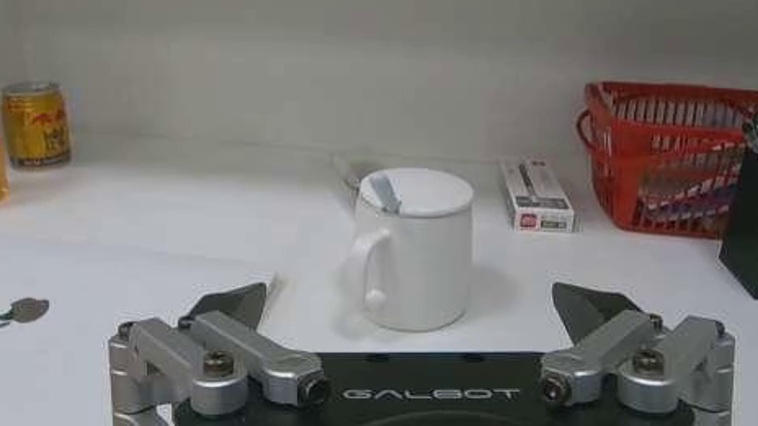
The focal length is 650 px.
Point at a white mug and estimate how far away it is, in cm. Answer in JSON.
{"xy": [410, 255], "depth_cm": 44.7}
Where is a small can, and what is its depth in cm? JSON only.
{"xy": [33, 103], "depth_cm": 70.3}
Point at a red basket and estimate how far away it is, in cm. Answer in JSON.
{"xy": [664, 144], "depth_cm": 58.6}
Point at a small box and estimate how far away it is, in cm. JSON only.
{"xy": [536, 201], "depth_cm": 64.2}
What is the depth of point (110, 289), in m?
0.480
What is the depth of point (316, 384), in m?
0.131
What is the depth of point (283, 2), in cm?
77.3
